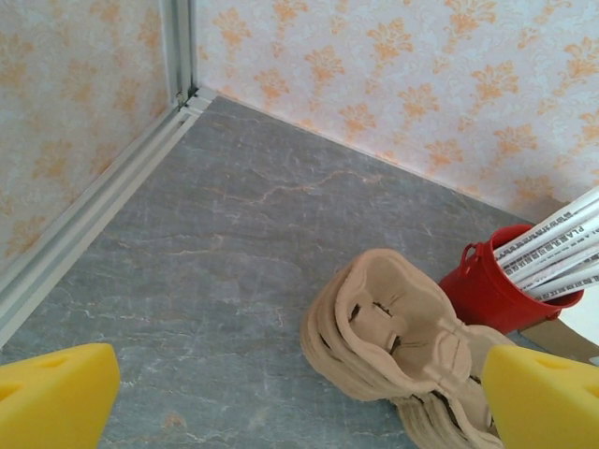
Looking at this frame, how far are the fingertips from the brown pulp cup carrier at pixel (384, 334), in centimetres?
25.4 cm
